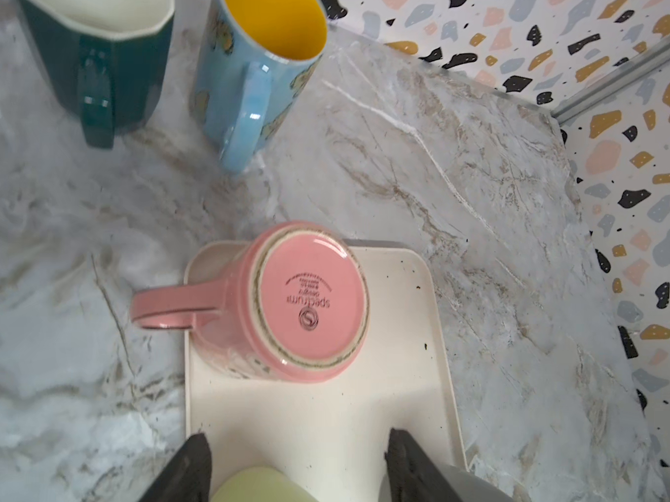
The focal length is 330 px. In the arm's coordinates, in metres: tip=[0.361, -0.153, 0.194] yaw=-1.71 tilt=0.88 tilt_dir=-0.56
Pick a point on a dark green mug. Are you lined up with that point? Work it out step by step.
Dark green mug: at (95, 3)
Spot straight below the gripper: (193, 412)
Gap right in the picture: about -0.096 m
Gap up in the picture: about 0.246 m
Picture right, in the arm's axes = (cos(yaw), sin(yaw)) = (cos(-1.71), sin(-1.71)) = (-0.139, -0.990)
Picture up, in the arm's axes = (-sin(yaw), cos(yaw)) = (0.990, -0.139)
Move = gap right * picture right + gap up * picture up = -0.096 * (-0.139, -0.990) + 0.246 * (0.990, -0.139) = (0.257, 0.061) m
Target = tip + move = (0.361, -0.153) + (0.257, 0.061) = (0.618, -0.092) m
Length of the move = sqrt(0.257^2 + 0.061^2) = 0.264 m
Lined up (within 0.02 m)? 0.264 >= 0.02, so no
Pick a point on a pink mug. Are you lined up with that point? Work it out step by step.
Pink mug: at (276, 319)
Spot straight below the gripper: (193, 412)
Gap right in the picture: about 0.019 m
Gap up in the picture: about 0.047 m
Picture right, in the arm's axes = (cos(yaw), sin(yaw)) = (cos(-1.71), sin(-1.71)) = (-0.139, -0.990)
Picture up, in the arm's axes = (-sin(yaw), cos(yaw)) = (0.990, -0.139)
Move = gap right * picture right + gap up * picture up = 0.019 * (-0.139, -0.990) + 0.047 * (0.990, -0.139) = (0.044, -0.025) m
Target = tip + move = (0.361, -0.153) + (0.044, -0.025) = (0.405, -0.178) m
Length of the move = sqrt(0.044^2 + (-0.025)^2) = 0.051 m
Lined up (within 0.02 m)? 0.051 >= 0.02, so no
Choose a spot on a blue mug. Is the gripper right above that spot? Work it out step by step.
Blue mug: at (266, 25)
Spot straight below the gripper: (193, 412)
Gap right in the picture: about 0.020 m
Gap up in the picture: about 0.280 m
Picture right, in the arm's axes = (cos(yaw), sin(yaw)) = (cos(-1.71), sin(-1.71)) = (-0.139, -0.990)
Picture up, in the arm's axes = (-sin(yaw), cos(yaw)) = (0.990, -0.139)
Move = gap right * picture right + gap up * picture up = 0.020 * (-0.139, -0.990) + 0.280 * (0.990, -0.139) = (0.274, -0.059) m
Target = tip + move = (0.361, -0.153) + (0.274, -0.059) = (0.635, -0.212) m
Length of the move = sqrt(0.274^2 + (-0.059)^2) = 0.280 m
Lined up (within 0.02 m)? 0.280 >= 0.02, so no
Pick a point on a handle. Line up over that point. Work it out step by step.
Handle: at (240, 141)
Spot straight below the gripper: (193, 412)
Gap right in the picture: about 0.005 m
Gap up in the picture: about 0.169 m
Picture right, in the arm's axes = (cos(yaw), sin(yaw)) = (cos(-1.71), sin(-1.71)) = (-0.139, -0.990)
Picture up, in the arm's axes = (-sin(yaw), cos(yaw)) = (0.990, -0.139)
Move = gap right * picture right + gap up * picture up = 0.005 * (-0.139, -0.990) + 0.169 * (0.990, -0.139) = (0.167, -0.028) m
Target = tip + move = (0.361, -0.153) + (0.167, -0.028) = (0.528, -0.181) m
Length of the move = sqrt(0.167^2 + (-0.028)^2) = 0.169 m
Lined up already (within 0.02 m)? 0.169 >= 0.02, so no
